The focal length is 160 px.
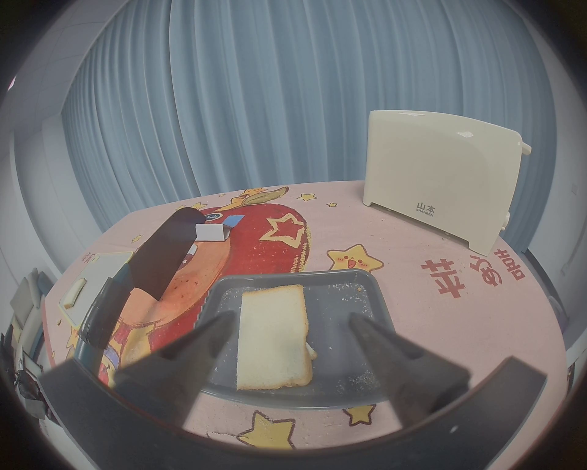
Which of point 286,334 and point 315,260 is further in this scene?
point 315,260

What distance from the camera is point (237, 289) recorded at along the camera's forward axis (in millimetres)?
149

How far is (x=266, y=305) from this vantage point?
0.405 ft

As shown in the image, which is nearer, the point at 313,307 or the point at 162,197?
the point at 313,307

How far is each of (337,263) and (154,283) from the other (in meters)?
0.21

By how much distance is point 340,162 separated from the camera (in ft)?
2.60

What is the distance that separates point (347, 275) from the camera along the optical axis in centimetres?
14.3

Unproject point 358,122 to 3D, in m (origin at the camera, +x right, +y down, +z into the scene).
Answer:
(0.319, -0.546, 0.641)

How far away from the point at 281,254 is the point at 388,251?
131mm

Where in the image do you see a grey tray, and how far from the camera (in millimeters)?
(343, 294), 132 millimeters

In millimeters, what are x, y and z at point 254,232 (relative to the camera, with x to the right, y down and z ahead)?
(-60, -4, 248)

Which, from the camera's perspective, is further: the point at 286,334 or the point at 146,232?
the point at 146,232

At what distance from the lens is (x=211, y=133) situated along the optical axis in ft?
2.54

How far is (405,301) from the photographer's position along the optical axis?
0.391 feet

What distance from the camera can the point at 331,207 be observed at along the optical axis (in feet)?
0.94

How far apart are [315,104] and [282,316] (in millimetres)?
861

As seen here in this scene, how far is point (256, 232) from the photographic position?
247 millimetres

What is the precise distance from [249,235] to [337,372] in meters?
0.21
